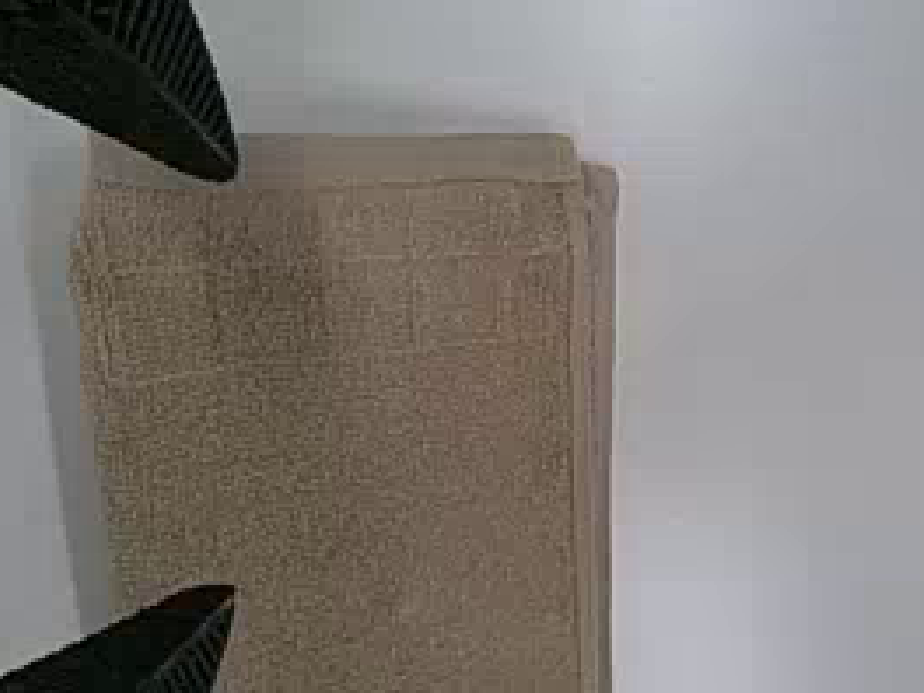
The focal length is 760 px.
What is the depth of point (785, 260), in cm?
32.4
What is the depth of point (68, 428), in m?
0.215
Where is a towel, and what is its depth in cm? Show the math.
Pixel: (358, 439)
Edge pixels: (103, 470), (603, 470)
Size in the image = 603 - 103 = 500 px
Real size ~ 16.9 cm
Depth = focal length * real size / size in the image = 760 * 16.9 / 500 = 25.7 cm
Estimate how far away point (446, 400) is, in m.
0.263
